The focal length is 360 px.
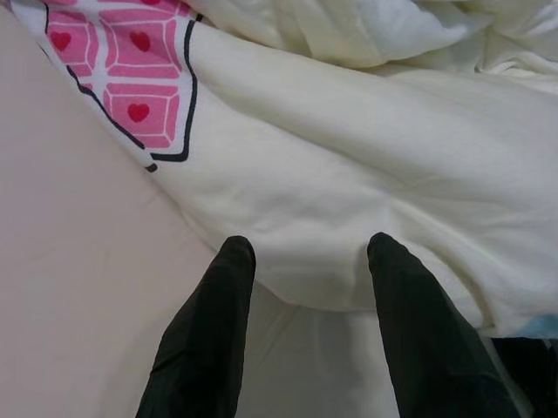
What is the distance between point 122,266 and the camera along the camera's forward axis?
22.3cm

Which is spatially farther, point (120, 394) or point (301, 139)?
point (120, 394)

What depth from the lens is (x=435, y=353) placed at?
65 millimetres

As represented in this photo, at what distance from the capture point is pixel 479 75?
155mm

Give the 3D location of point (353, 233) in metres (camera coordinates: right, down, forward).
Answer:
(0.027, 0.010, 0.135)

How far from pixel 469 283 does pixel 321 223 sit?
5.9 centimetres

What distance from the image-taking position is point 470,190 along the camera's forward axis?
0.125m

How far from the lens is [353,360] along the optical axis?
19.0cm

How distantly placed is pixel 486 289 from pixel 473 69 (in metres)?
0.101

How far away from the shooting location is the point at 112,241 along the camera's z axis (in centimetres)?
23.0

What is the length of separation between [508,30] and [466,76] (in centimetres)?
3.0

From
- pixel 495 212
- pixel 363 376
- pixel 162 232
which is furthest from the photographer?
pixel 162 232

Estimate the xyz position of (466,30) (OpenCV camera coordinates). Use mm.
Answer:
(75, -72, 144)

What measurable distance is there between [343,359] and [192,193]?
0.120 m

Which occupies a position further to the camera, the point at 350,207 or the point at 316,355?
the point at 316,355

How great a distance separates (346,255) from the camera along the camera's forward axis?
0.125 metres

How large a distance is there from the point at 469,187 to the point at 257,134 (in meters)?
0.079

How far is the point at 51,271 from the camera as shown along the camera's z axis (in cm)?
22.8

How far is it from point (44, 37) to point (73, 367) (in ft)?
0.574

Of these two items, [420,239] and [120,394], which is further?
[120,394]

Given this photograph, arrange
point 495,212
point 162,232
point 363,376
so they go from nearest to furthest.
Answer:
point 495,212, point 363,376, point 162,232

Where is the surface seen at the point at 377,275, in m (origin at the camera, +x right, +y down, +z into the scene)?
(0.026, 0.018, 0.095)

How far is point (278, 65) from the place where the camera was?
0.139 m
